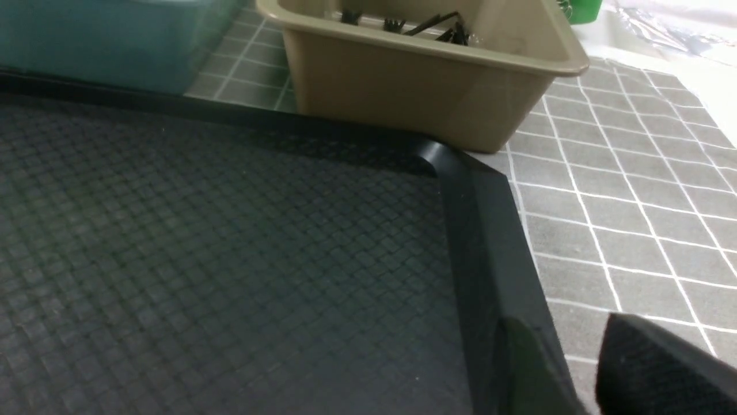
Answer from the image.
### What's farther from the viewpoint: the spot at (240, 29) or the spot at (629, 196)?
That would be the spot at (240, 29).

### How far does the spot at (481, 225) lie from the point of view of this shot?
I'd say 29.8 cm.

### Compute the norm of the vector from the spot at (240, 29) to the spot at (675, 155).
Looks like 42.1 cm.

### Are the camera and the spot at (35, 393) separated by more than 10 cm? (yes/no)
Yes

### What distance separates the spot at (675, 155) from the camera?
About 45.9 cm.

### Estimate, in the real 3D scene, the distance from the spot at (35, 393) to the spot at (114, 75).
Somewhere around 25.6 cm.

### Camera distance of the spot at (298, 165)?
Close to 34.7 cm.

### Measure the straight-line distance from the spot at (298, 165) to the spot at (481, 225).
My estimate is 12.9 cm.

